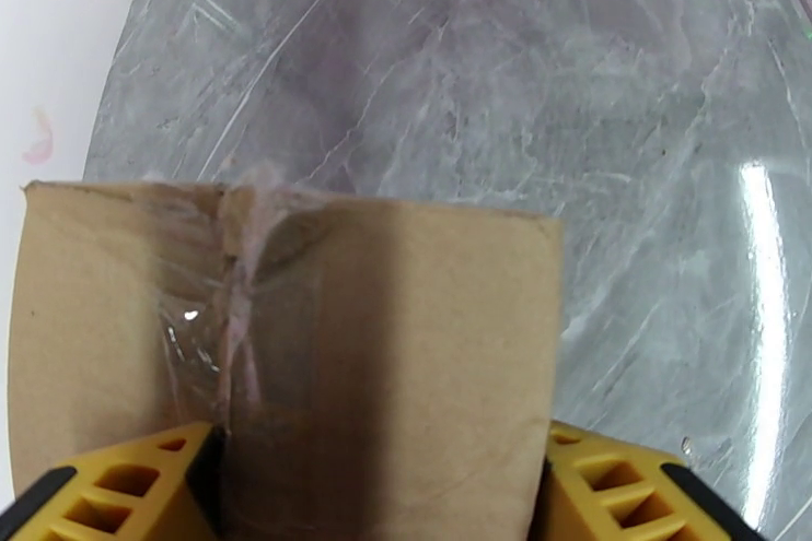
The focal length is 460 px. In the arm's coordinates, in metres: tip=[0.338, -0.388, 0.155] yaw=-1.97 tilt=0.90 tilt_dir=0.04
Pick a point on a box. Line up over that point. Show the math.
Box: pixel (379, 334)
Spot straight below the gripper: (381, 443)
Gap right in the image ≈ 0.012 m
Gap up in the image ≈ 0.023 m
Image right, in the arm's axes = (cos(yaw), sin(yaw)) = (cos(-1.97), sin(-1.97)) = (-0.389, -0.921)
Image up, in the arm's axes = (-sin(yaw), cos(yaw)) = (0.921, -0.389)
Move = gap right × image right + gap up × image up = 0.012 × (-0.389, -0.921) + 0.023 × (0.921, -0.389) = (0.017, -0.020) m
Goal = tip + move = (0.338, -0.388) + (0.017, -0.020) = (0.355, -0.408) m
Distance to move = √(0.017² + (-0.020)²) = 0.026 m
Already lined up (within 0.02 m)? 0.026 ≥ 0.02, so no
